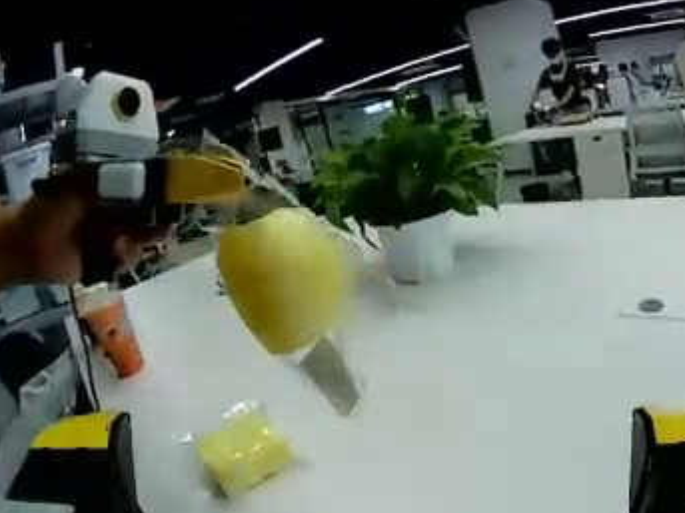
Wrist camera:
If the camera photo were rotated 360 degrees, which side of the round yellow silicone block located at (288, 274) would the potted plant appear on: left or right?
(1) left
(2) right
2

Is the sign of range_to(the round yellow silicone block located at (288, 274)) minus range_to(the potted plant) positive or negative?
(1) positive
(2) negative
2

If paint floods the photo upward from the bottom, does the potted plant stay clear of it longer than the round yellow silicone block located at (288, 274)?
(1) yes
(2) no
1

If a scanner bar swept this photo starting at its right side, which would it pass over later, the potted plant or the round yellow silicone block located at (288, 274)?
(1) the potted plant
(2) the round yellow silicone block
2

Starting at the camera, which would the arm touch after the longer straight move, the potted plant or the round yellow silicone block located at (288, 274)?
(1) the potted plant
(2) the round yellow silicone block
1

If the image is revealed gradually from the bottom up, which of the potted plant or the round yellow silicone block located at (288, 274) appears first?
(1) the potted plant
(2) the round yellow silicone block
2

